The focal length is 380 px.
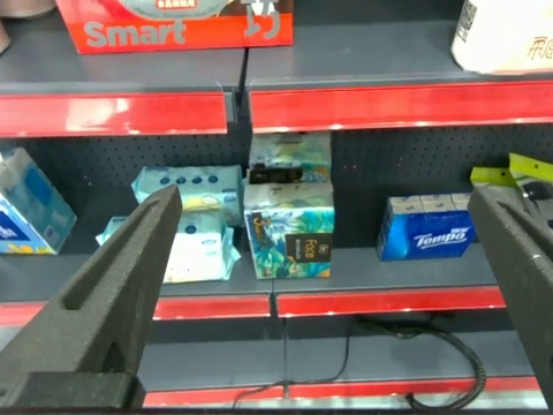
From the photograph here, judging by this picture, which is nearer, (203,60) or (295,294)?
(203,60)

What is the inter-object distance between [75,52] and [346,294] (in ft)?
1.71

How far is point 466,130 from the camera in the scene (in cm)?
73.3

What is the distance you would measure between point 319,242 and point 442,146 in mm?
373

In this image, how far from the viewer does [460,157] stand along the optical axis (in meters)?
0.78

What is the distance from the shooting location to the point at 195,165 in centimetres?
83.1

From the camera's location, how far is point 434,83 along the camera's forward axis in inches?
14.05

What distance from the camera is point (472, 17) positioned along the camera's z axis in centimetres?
34.3

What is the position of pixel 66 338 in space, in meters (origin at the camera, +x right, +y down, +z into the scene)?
(-0.040, 0.025, 0.074)

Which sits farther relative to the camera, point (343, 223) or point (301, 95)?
point (343, 223)

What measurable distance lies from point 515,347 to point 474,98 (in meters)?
0.89

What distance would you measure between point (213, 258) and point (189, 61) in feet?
1.07

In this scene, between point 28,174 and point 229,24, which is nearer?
point 229,24

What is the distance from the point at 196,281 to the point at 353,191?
378mm

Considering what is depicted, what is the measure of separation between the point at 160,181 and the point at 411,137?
1.641 feet

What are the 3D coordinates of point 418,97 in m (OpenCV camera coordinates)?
(0.141, -0.107, 0.359)

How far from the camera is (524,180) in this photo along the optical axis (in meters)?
0.72

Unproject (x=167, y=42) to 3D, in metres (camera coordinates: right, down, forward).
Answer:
(-0.117, -0.180, 0.420)

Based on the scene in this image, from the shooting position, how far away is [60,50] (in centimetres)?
43.9

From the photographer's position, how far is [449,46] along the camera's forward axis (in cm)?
40.2

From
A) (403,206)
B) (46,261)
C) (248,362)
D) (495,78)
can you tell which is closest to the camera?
(495,78)

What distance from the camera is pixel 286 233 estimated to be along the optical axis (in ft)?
1.88

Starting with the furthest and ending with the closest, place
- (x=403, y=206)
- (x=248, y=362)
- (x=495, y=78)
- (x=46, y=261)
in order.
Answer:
(x=248, y=362) → (x=46, y=261) → (x=403, y=206) → (x=495, y=78)
